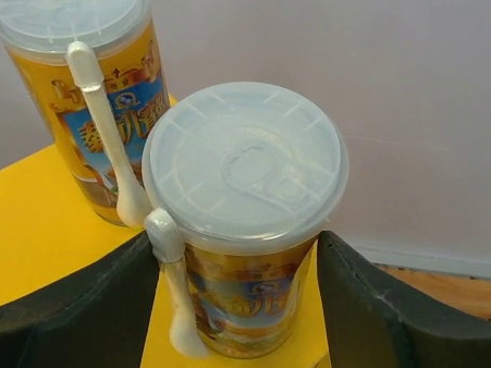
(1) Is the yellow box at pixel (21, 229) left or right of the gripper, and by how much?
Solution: 14.8 centimetres left
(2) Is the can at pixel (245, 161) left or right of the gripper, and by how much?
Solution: 0.3 centimetres right
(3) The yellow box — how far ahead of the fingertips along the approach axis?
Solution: about 7.5 centimetres
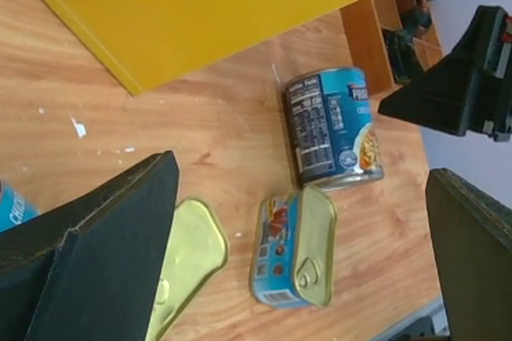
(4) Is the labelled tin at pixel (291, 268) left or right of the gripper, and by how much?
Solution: 1.0 centimetres left
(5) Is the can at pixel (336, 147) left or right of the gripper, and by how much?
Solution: 2.8 centimetres right
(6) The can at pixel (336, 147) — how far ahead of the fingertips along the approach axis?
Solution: about 22.2 centimetres
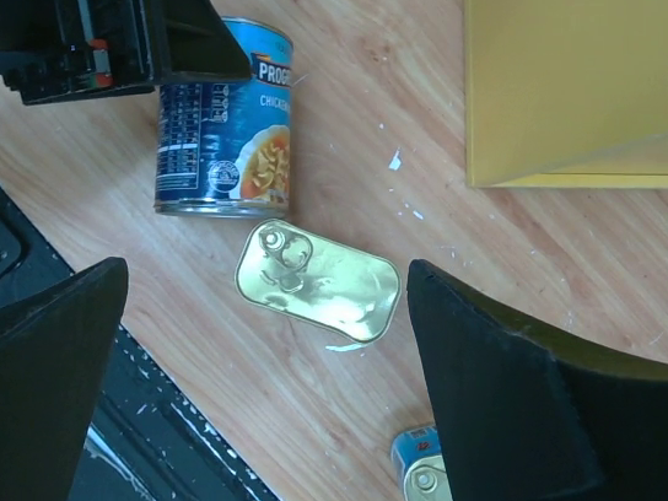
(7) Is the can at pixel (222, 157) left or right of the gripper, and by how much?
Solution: 2.8 centimetres left
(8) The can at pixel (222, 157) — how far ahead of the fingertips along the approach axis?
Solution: about 11.0 centimetres
